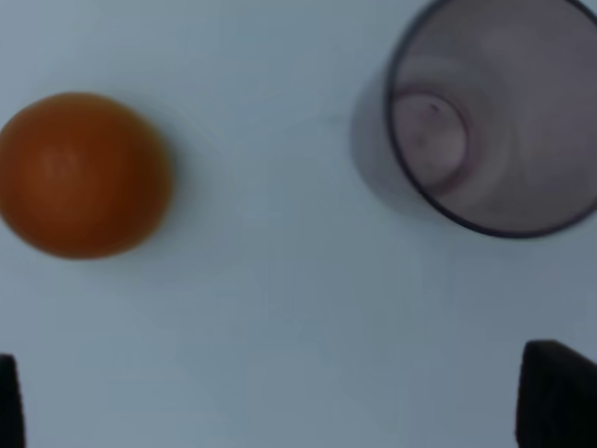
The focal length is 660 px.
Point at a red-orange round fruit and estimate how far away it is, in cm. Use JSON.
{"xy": [80, 168], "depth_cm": 22.3}
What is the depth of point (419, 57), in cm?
23.8
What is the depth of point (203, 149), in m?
0.29
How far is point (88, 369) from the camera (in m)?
0.29
